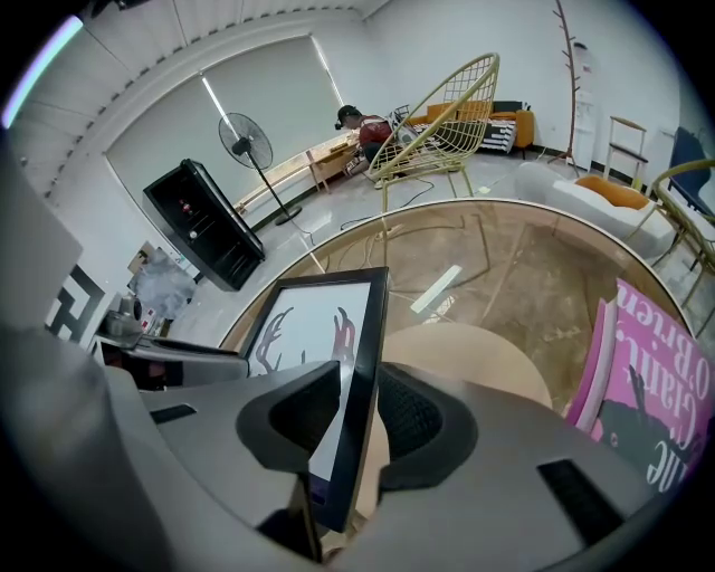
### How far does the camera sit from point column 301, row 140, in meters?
2.06 meters.

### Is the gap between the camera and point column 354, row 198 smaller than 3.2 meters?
yes

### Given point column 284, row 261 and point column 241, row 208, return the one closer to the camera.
Should be point column 284, row 261.

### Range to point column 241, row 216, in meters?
Estimated at 2.06 meters.

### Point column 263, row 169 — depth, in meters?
Roughly 1.64 meters.

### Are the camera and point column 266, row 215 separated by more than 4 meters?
no

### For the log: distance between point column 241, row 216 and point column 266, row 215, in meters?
My estimate is 0.36 meters.

